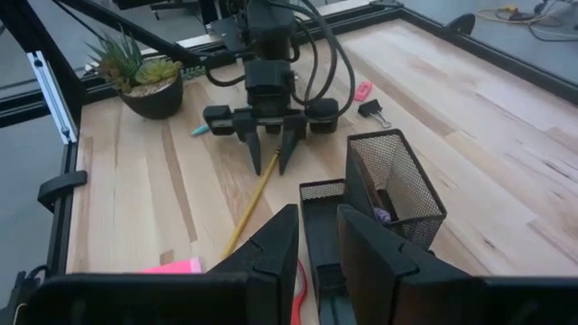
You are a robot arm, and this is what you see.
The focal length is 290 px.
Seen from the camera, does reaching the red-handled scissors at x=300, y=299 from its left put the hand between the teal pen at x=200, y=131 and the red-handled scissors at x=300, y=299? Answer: yes
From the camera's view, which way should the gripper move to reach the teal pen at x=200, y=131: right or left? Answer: left
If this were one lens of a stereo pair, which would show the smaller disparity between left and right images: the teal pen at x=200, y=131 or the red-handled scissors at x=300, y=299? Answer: the teal pen
